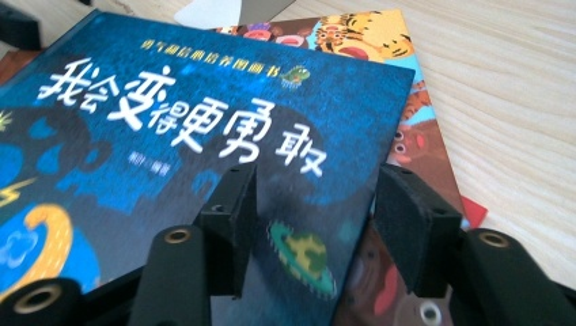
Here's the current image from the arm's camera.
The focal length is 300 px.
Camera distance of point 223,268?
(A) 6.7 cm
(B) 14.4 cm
(A) 6.7 cm
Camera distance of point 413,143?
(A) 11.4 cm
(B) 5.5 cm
(A) 11.4 cm
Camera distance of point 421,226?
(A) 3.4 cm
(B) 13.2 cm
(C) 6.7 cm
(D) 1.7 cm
(C) 6.7 cm
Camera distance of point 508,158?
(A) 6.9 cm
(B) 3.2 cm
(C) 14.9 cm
(C) 14.9 cm
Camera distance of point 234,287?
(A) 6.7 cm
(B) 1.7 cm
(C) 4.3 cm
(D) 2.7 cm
(A) 6.7 cm
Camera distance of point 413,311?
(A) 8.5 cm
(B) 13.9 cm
(A) 8.5 cm
